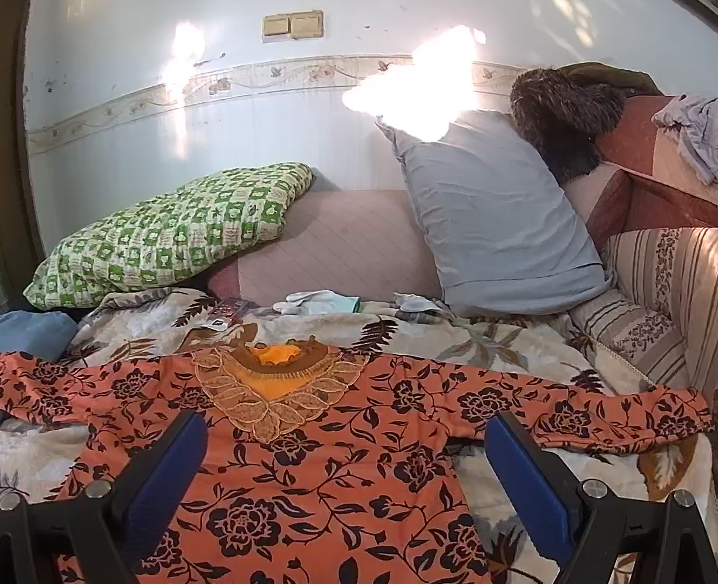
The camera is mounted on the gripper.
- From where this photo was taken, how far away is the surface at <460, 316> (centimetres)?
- Roughly 65.7cm
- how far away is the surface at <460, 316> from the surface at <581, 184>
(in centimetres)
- Roughly 48.8cm
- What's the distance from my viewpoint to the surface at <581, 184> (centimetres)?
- Roughly 74.4cm
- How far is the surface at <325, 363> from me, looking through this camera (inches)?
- Roughly 21.5in
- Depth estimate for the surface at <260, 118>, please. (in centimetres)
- Roughly 91.4cm
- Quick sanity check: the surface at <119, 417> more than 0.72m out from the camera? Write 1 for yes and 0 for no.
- 0
